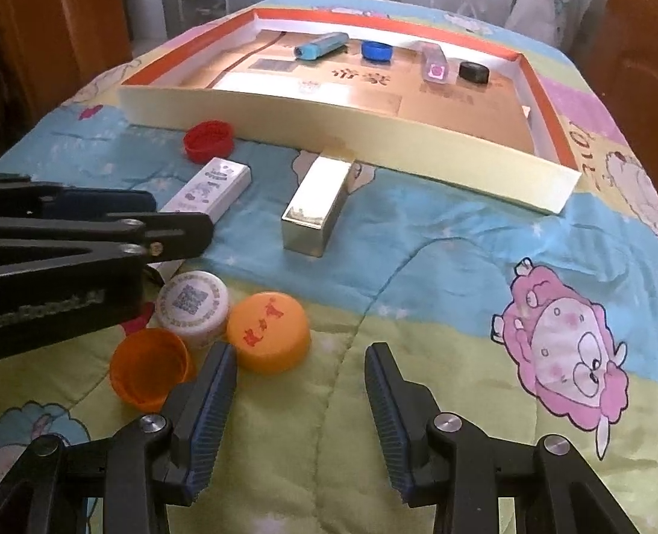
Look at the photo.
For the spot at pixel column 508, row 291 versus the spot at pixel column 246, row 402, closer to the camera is the spot at pixel column 246, row 402.
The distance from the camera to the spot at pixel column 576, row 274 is 16 centimetres.
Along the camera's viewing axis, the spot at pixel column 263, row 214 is 18 centimetres out.
